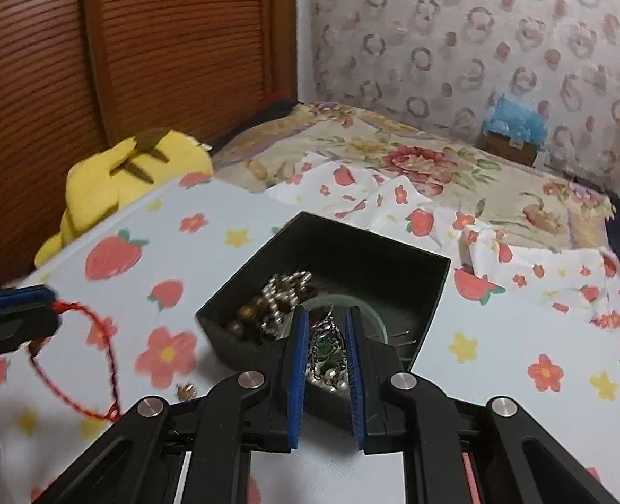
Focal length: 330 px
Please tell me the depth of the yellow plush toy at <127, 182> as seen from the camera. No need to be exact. Close to 61cm.
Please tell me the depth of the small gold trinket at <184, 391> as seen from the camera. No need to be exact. Close to 21cm.
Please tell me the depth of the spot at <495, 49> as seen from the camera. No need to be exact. Close to 137cm.
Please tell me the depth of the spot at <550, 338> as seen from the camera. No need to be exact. Close to 22cm.
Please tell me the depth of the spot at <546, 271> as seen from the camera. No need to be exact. Close to 61cm.
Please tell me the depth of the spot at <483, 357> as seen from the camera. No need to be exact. Close to 22cm.
